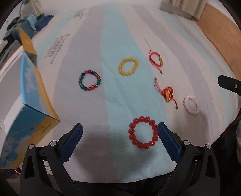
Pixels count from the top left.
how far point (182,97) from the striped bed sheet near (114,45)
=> About 29.7 cm
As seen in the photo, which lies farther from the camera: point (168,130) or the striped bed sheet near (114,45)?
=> The striped bed sheet near (114,45)
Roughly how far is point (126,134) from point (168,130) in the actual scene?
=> About 12.0 cm
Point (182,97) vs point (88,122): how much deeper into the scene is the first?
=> About 3.7 cm
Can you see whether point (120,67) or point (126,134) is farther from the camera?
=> Point (120,67)
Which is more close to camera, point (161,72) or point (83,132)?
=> Point (83,132)
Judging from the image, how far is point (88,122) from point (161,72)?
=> About 25.1 cm
